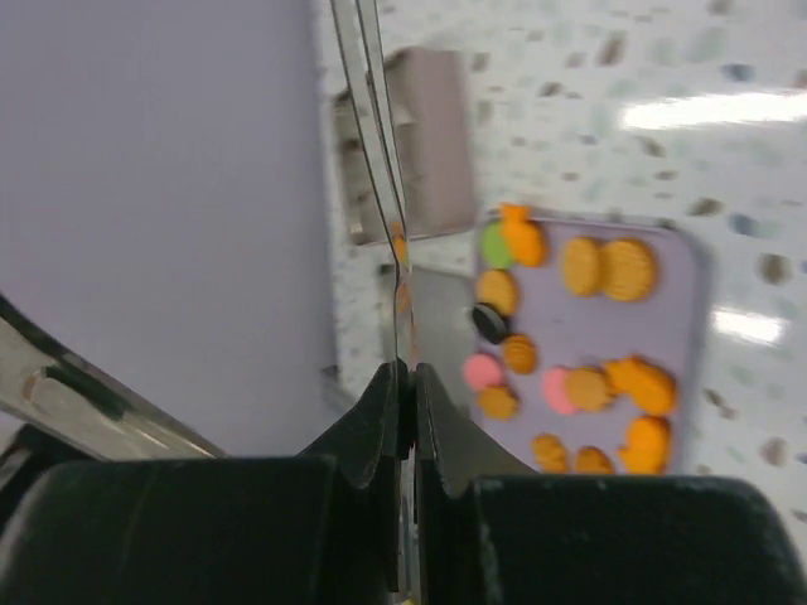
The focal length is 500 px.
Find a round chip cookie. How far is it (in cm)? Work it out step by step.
Position in the image: (628, 259)
Opposite edges: (627, 240), (632, 301)
Size in pixels = √((632 - 627)² + (301 - 240)²) = 61 px
Physical size ≈ 4.4 cm
Distance = focal length · physical size / size in pixels = 500 · 4.4 / 61 = 36.1 cm
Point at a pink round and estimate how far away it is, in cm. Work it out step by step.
Position in the image: (483, 372)
Opposite edges: (478, 353), (487, 386)
Size in pixels = √((487 - 478)² + (386 - 353)²) = 34 px
Physical size ≈ 3.5 cm
Distance = focal length · physical size / size in pixels = 500 · 3.5 / 34 = 51.5 cm
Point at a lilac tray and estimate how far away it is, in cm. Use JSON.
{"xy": [575, 330], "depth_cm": 42.5}
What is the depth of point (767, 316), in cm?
30.6
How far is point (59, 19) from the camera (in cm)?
57.4
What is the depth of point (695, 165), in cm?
32.4
